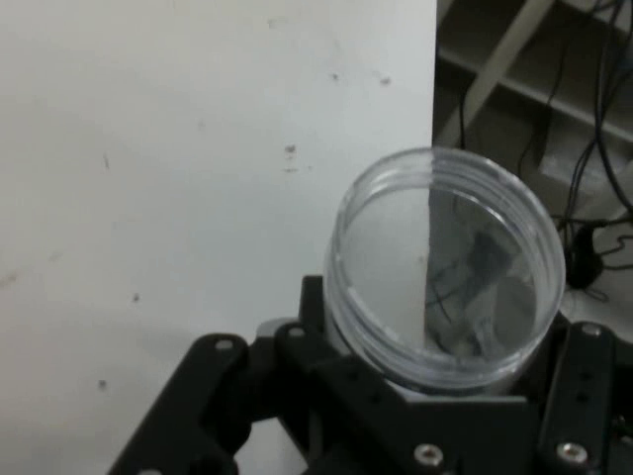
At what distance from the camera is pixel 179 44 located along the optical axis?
43.4cm

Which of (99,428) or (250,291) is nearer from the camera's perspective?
(99,428)

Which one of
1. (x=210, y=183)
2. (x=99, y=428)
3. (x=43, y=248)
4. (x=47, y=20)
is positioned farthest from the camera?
(x=47, y=20)

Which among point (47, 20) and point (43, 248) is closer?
point (43, 248)

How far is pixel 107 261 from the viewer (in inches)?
12.45

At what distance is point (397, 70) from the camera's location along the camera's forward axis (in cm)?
51.1

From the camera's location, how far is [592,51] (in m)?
1.369

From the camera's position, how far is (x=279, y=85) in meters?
0.447

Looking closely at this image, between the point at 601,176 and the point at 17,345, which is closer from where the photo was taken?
the point at 17,345

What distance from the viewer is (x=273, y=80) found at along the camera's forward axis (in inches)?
17.61

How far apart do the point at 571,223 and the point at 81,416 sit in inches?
22.99

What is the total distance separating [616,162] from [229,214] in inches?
52.79

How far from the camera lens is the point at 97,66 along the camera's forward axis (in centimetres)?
39.3

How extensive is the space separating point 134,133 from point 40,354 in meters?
0.152

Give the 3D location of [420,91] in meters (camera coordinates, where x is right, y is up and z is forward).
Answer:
(0.087, 0.123, 0.506)

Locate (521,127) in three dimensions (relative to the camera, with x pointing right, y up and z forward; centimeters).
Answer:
(50.7, 27.3, 149.8)

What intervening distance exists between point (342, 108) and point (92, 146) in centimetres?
18.8

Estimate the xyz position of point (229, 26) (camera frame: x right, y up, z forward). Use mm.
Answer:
(-68, 164, 467)

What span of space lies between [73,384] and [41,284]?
2.16 inches

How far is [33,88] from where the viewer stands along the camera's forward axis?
0.365m

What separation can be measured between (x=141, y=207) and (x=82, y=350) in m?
0.092

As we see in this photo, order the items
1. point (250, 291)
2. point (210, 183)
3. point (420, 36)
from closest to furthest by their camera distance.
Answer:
point (250, 291), point (210, 183), point (420, 36)

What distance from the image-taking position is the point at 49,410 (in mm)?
266
